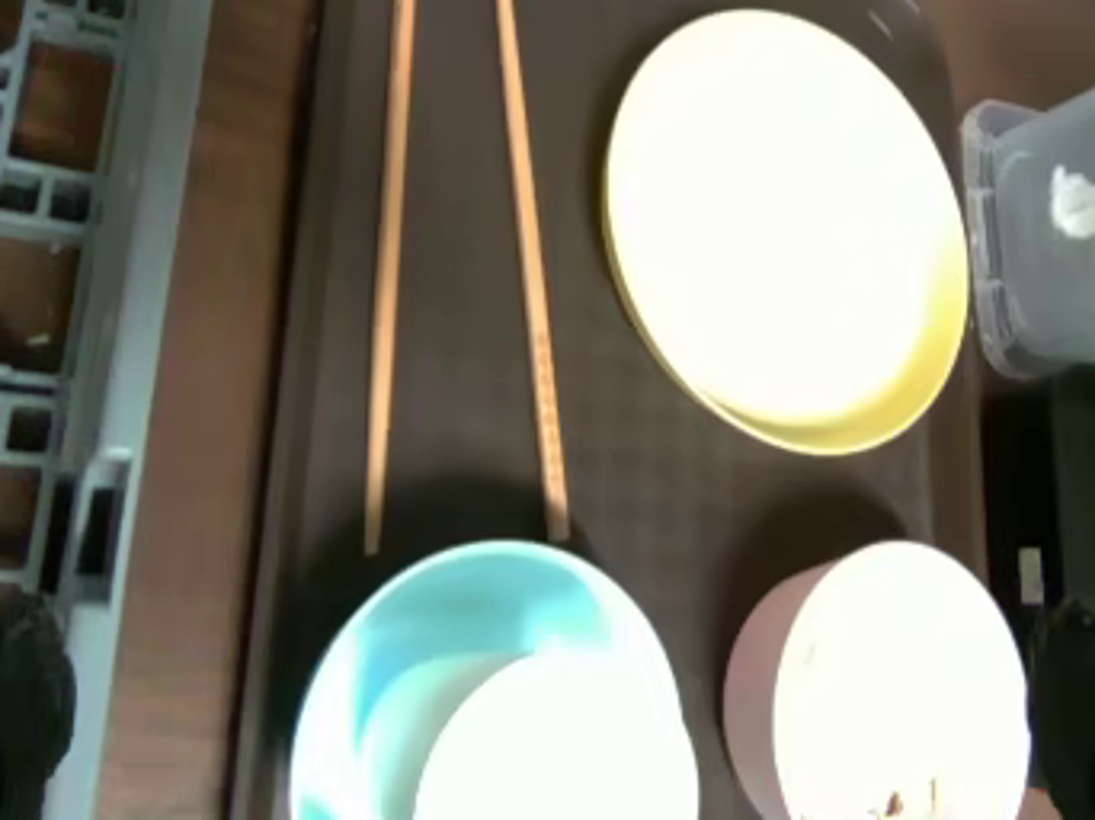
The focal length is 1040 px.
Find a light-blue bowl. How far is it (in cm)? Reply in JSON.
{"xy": [494, 603], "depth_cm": 31.3}
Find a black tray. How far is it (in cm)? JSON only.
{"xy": [709, 514], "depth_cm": 39.3}
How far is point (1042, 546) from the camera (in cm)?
44.1
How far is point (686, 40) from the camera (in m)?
0.427
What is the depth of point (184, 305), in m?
0.325
